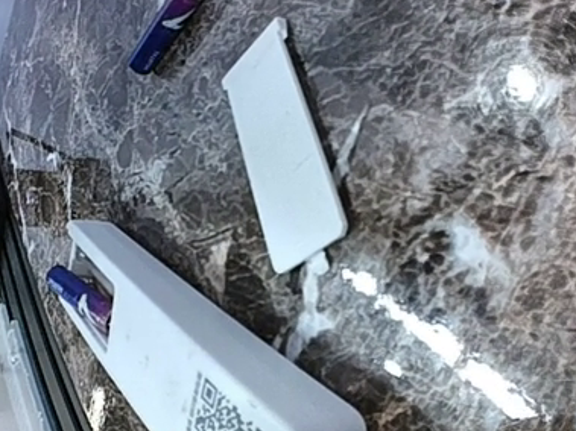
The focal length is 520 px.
Work out how far the loose battery located at x=167, y=28 is from the camera's viewpoint.

17.0 cm

Work out how far point x=543, y=401 is from the camera's viewpoint.

7.3 cm

Work out how far point x=84, y=9 is from the camera's viewpoint.

28.0 cm

